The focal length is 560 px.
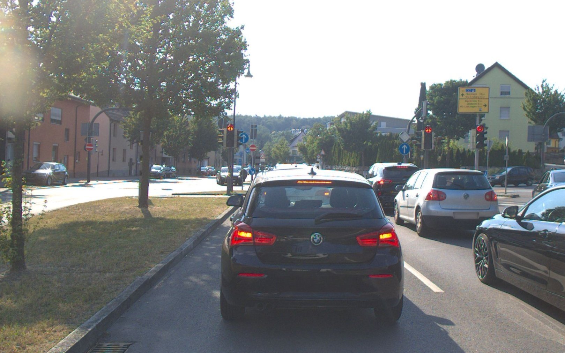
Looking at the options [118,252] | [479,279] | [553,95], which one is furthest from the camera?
[553,95]

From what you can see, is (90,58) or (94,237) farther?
(94,237)

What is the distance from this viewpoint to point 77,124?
5298 centimetres

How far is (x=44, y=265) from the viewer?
24.8 ft

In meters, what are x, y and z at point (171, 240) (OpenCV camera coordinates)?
(-2.00, 1.09, 10.17)

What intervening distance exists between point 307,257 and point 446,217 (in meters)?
7.80

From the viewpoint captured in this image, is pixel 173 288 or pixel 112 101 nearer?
pixel 173 288

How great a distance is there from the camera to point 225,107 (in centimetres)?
1746

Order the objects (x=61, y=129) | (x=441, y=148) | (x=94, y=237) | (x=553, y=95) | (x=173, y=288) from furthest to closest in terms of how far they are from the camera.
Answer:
1. (x=441, y=148)
2. (x=553, y=95)
3. (x=61, y=129)
4. (x=94, y=237)
5. (x=173, y=288)

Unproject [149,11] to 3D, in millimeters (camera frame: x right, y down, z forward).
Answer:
(-1770, -2087, 7465)

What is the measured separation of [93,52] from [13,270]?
281cm

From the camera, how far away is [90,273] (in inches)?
280

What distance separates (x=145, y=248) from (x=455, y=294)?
5.00m

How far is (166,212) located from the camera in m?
16.4

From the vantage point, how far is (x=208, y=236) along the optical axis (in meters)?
12.0

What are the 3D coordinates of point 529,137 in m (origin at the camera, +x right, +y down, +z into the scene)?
(24.00, -3.61, 54.46)

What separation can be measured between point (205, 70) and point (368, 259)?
12700 millimetres

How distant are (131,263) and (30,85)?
2.56 meters

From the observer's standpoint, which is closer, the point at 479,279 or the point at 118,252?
the point at 479,279

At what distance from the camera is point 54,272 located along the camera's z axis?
6.98 metres

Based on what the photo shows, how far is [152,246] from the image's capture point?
9486mm

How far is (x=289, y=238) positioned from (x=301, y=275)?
1.16 ft

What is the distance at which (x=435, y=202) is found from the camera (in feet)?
39.5
